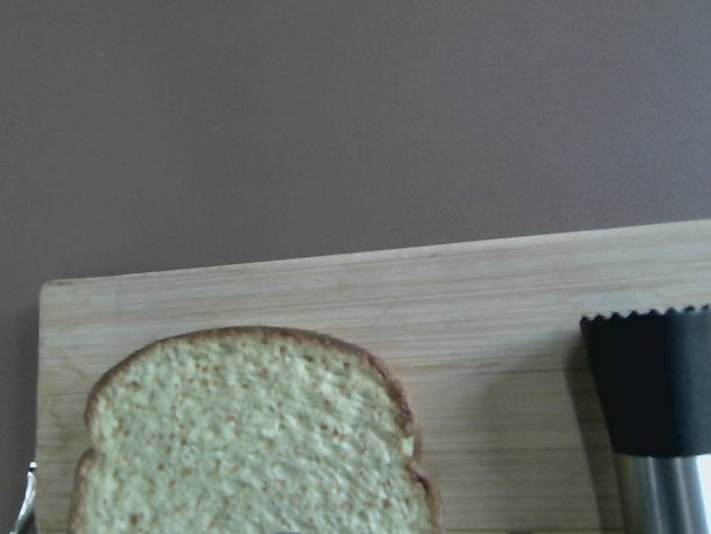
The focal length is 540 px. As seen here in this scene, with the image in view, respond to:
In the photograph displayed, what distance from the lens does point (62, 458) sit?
18.8cm

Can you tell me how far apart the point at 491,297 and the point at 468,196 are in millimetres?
40

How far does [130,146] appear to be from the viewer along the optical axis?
0.726 feet

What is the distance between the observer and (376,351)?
17.6 cm

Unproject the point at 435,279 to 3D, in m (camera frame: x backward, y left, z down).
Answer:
(-0.176, -0.026, 0.004)

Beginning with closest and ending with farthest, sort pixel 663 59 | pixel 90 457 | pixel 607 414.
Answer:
pixel 607 414, pixel 90 457, pixel 663 59

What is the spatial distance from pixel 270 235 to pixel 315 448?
0.083m

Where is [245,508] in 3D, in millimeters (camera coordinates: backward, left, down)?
(-156, 31, 69)

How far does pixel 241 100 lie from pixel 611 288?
0.152 meters

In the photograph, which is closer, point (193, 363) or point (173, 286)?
point (193, 363)

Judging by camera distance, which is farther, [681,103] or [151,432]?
[681,103]

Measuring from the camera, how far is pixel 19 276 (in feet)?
0.730

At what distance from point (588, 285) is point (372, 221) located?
76 millimetres

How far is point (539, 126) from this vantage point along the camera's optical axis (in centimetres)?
19.2

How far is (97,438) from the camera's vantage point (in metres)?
0.166

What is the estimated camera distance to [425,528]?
15.1 cm

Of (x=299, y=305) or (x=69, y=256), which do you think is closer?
(x=299, y=305)

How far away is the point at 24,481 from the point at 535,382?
19.3 centimetres

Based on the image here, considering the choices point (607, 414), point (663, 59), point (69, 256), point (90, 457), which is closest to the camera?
point (607, 414)

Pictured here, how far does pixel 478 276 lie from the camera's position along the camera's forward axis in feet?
0.571

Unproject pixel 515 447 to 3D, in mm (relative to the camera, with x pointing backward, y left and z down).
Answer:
(-163, -48, 54)

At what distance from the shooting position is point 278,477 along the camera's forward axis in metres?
0.156

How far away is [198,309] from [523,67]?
145 mm
